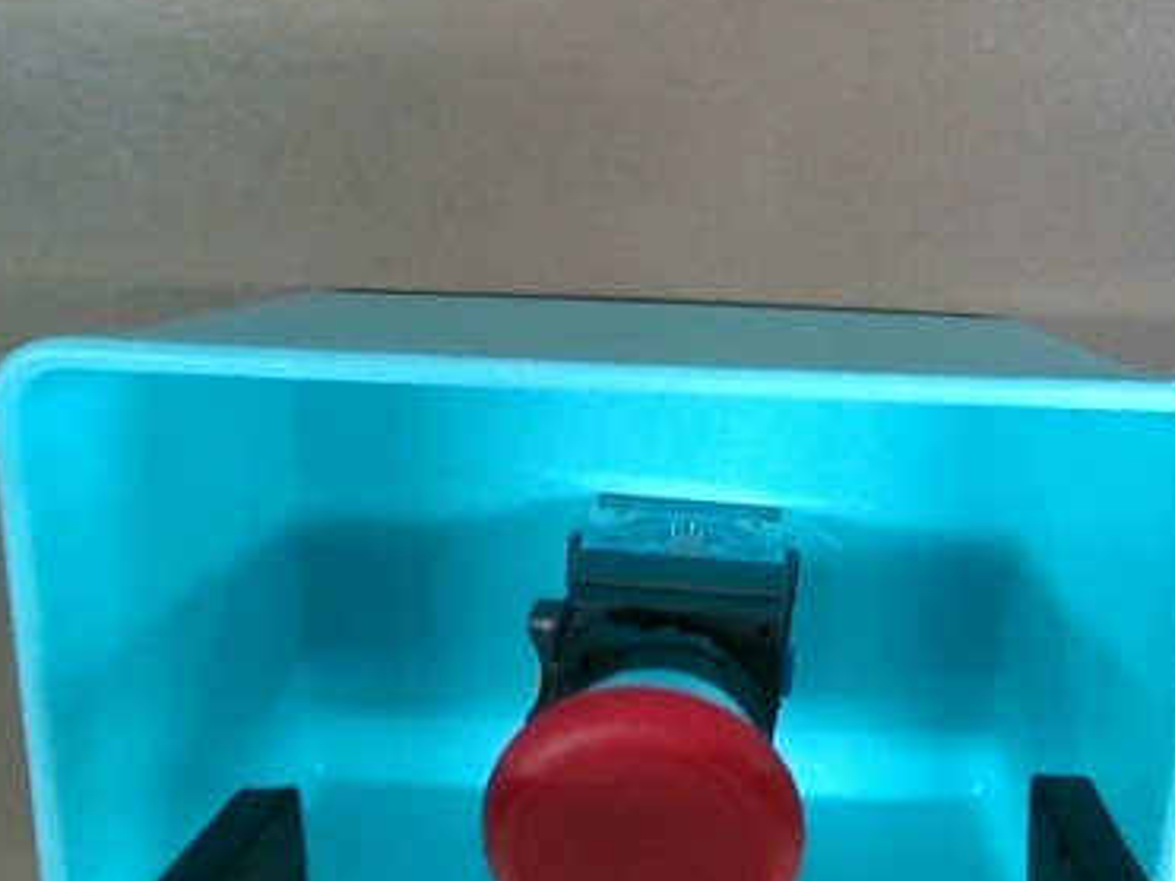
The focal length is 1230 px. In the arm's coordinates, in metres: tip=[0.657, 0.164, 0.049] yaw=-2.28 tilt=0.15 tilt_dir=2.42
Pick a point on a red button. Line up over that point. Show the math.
Red button: pixel (647, 816)
Spot straight below the gripper: (673, 810)
Gap right in the picture ≈ -0.002 m
Gap up in the picture ≈ 0.009 m
Picture right, in the arm's axes = (cos(yaw), sin(yaw)) = (cos(-2.28), sin(-2.28)) = (-0.651, -0.759)
Picture up, in the arm's axes = (-sin(yaw), cos(yaw)) = (0.759, -0.651)
Move = gap right · picture right + gap up · picture up = -0.002 · (-0.651, -0.759) + 0.009 · (0.759, -0.651) = (0.008, -0.004) m
Goal = tip + move = (0.657, 0.164) + (0.008, -0.004) = (0.665, 0.160) m
Distance to move = √(0.008² + (-0.004)²) = 0.009 m
Lined up before moving (within 0.02 m)? 0.009 < 0.02, so yes
